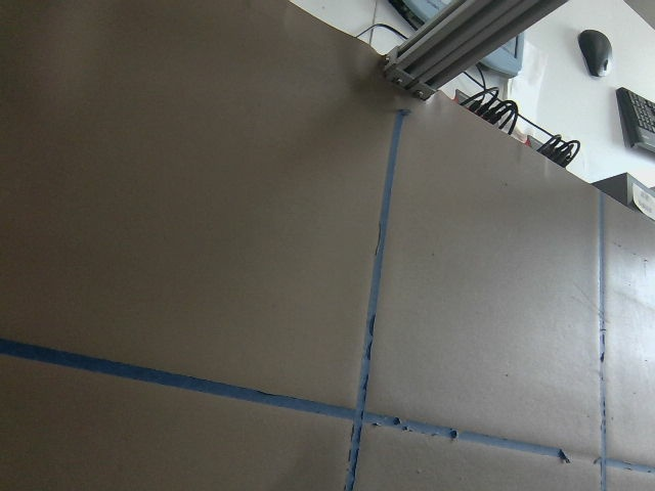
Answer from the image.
Operator: Is the point at (123, 204) nearer the camera than the point at (355, 91), or is it the reverse?
Robot: point at (123, 204)
Operator: What depth would a depth sensor at the camera report for the point at (191, 399) (millimeters)? Just the number.
Robot: 363
Operator: Give the depth of the point at (373, 78) relative to the camera. Give it in millimeters. Just the number.
Robot: 520
Operator: Estimate how far from the lens the point at (364, 316) is. Give it in millimeters. Just the number.
Robot: 455
Operator: I want to know how far the point at (247, 67) is from the camera. Give it in millimeters. Just the number.
Robot: 444
Operator: How far is it from the point at (364, 316) over to the point at (247, 67) (millimeters)? Just the number.
Robot: 259
Operator: What's the depth to the point at (595, 227) (millimeters)? Just the number.
Robot: 675
Operator: Report the point-to-point distance between the point at (123, 204) and the point at (191, 399). Give it in millimeters. Just the number.
Robot: 159
